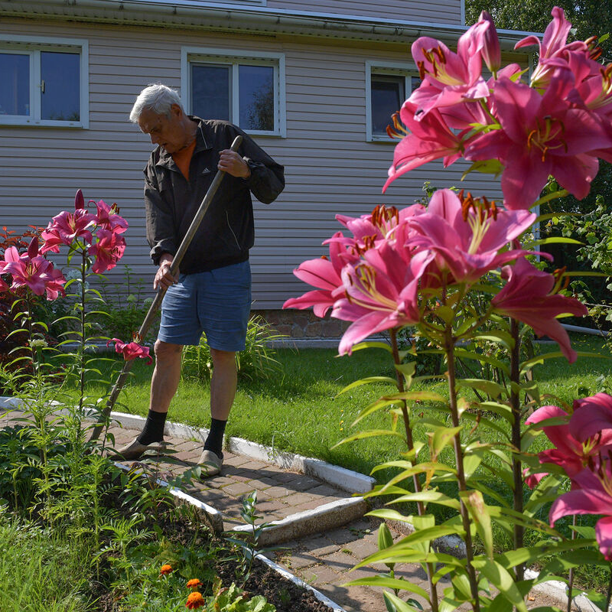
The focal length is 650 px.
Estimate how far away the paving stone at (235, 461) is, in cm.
411.3
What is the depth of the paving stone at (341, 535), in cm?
305.9
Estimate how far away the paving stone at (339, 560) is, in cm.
277.5
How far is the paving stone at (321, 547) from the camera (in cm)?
294.3
